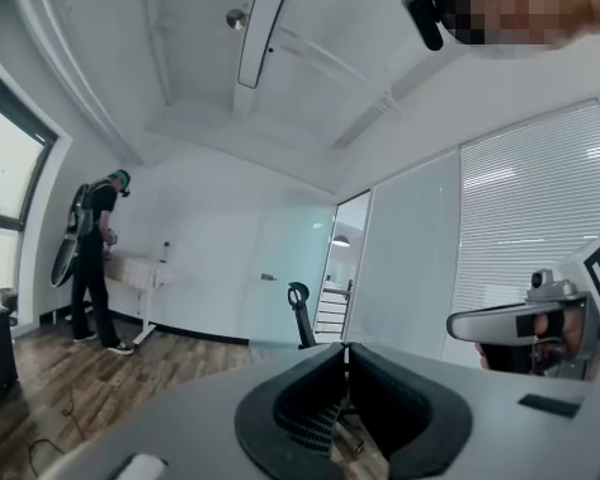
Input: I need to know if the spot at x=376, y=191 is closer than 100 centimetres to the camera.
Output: no
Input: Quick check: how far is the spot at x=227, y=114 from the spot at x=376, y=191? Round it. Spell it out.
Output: two hundred sixty-one centimetres
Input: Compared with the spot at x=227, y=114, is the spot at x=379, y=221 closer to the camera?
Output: yes
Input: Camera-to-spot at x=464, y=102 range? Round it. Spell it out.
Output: one hundred ten centimetres
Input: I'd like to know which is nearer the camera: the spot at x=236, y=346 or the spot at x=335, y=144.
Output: the spot at x=236, y=346
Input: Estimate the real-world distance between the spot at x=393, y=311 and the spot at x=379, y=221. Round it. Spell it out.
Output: ninety-eight centimetres
